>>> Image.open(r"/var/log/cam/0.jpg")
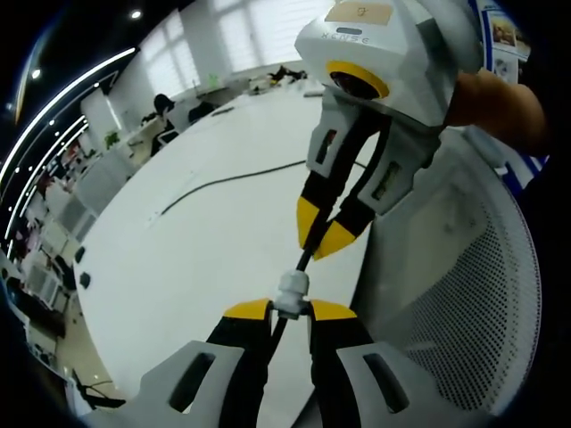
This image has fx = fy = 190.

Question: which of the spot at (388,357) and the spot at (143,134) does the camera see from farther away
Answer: spot at (143,134)

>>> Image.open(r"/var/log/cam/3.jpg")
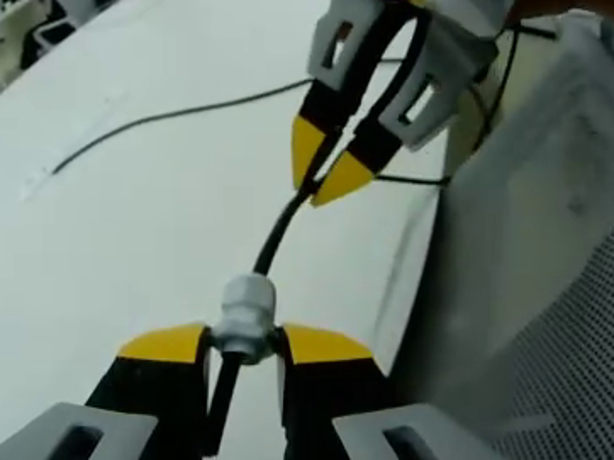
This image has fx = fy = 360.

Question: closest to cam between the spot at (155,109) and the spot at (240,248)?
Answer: spot at (240,248)

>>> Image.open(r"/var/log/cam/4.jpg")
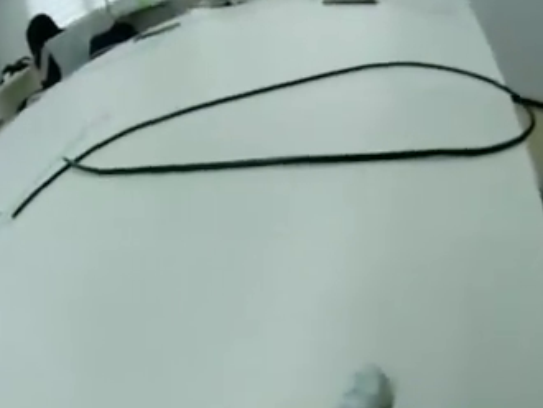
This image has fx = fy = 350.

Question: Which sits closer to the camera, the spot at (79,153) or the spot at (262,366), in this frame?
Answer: spot at (262,366)

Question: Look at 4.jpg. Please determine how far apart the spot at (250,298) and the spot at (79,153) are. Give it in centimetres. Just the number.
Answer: 35.9

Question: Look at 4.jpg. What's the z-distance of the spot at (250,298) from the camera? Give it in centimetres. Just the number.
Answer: 19.8

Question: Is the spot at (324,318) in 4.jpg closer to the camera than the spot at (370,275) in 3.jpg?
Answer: Yes.

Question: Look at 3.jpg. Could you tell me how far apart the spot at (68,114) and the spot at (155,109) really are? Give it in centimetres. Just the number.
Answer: 22.8

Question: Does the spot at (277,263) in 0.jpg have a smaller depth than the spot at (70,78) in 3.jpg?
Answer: Yes.

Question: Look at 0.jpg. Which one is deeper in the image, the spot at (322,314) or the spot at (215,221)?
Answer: spot at (215,221)

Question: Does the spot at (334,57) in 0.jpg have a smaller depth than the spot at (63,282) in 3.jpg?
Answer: Yes.

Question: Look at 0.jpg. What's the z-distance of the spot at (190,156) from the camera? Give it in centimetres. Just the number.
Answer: 71.9

